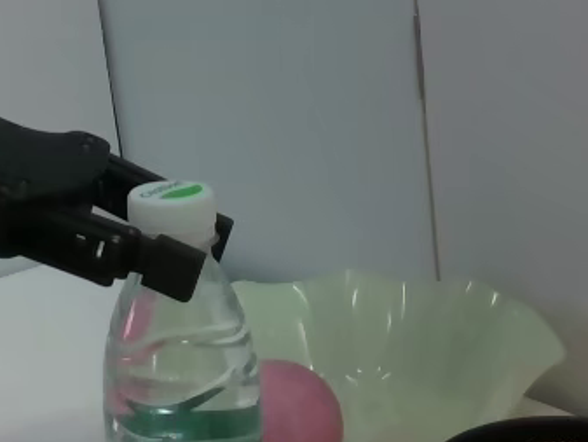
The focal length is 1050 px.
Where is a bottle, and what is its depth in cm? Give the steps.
Position in the image: (184, 435)
Edges: (104, 381), (259, 375)
Size in pixels = √((259 - 104)² + (381 - 375)²) = 155 px
Physical size ≈ 6.2 cm
Depth = focal length × physical size / size in pixels = 1050 × 6.2 / 155 = 42.0 cm
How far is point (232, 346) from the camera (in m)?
0.396
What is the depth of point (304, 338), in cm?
62.8
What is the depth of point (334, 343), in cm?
62.6
